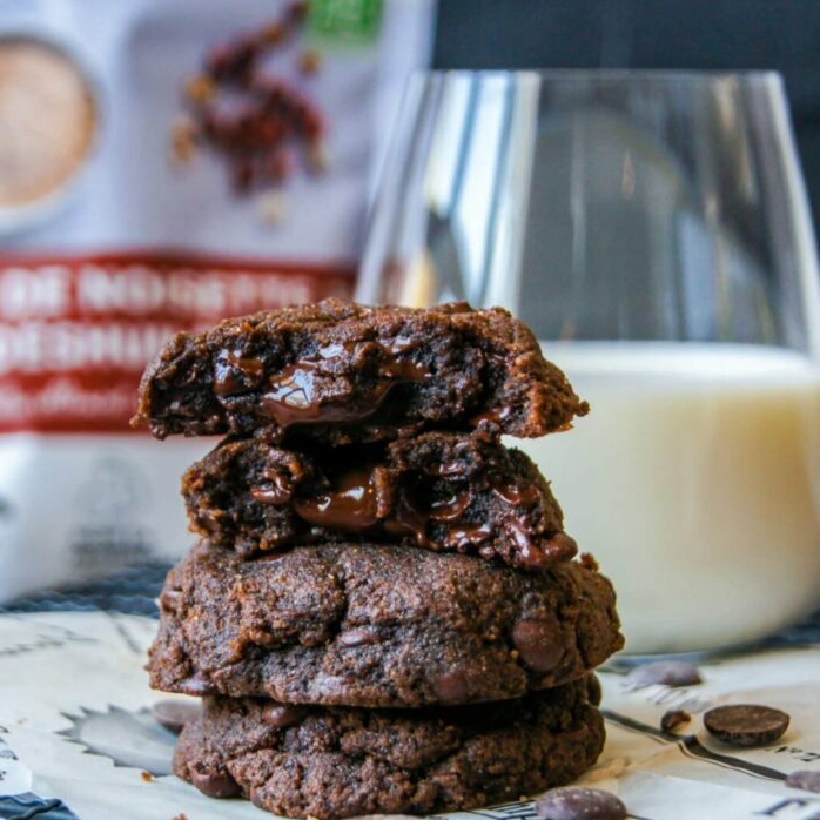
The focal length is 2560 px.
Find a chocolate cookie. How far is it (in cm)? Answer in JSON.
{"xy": [378, 626], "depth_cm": 43.5}
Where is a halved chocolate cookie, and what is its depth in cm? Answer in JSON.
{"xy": [355, 377], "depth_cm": 43.5}
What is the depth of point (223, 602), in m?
0.451
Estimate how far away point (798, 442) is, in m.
0.558
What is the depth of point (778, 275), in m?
0.572
